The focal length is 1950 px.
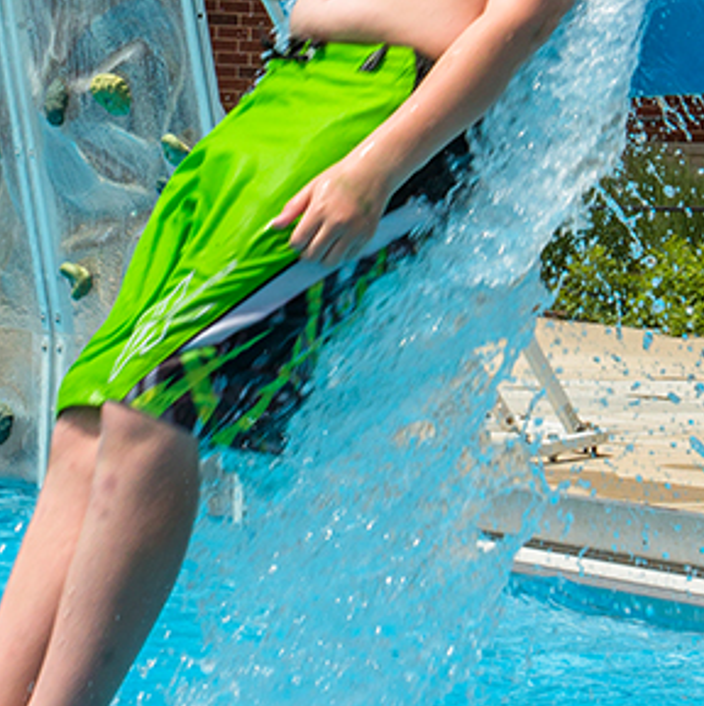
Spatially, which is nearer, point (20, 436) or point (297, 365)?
point (297, 365)

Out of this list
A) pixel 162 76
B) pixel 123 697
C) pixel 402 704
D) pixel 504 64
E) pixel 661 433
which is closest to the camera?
pixel 504 64

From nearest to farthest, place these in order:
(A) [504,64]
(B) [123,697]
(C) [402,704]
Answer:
(A) [504,64]
(C) [402,704]
(B) [123,697]

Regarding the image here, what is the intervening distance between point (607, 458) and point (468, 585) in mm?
3256

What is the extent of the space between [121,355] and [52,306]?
15.0ft

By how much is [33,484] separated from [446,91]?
507cm

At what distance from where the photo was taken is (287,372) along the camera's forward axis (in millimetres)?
2562

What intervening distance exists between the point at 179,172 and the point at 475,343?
0.57m

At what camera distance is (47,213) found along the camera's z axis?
6856 millimetres

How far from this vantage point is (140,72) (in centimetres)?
635

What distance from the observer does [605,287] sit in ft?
36.3

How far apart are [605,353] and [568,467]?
3870mm

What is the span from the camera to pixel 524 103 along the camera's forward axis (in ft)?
8.73

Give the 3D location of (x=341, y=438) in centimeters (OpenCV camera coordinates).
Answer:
(-2, 13, 295)

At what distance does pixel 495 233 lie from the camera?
106 inches

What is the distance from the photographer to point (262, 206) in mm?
2421

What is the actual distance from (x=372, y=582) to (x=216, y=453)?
669 millimetres

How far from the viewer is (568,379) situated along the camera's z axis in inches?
349

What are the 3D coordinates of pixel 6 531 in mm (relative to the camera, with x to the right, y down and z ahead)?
(-1147, 587, 6587)

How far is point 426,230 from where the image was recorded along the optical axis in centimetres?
261

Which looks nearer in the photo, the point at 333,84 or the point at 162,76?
the point at 333,84

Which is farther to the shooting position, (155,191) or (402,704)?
(155,191)

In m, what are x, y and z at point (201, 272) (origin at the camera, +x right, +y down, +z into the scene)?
(-0.19, -0.10, 2.44)
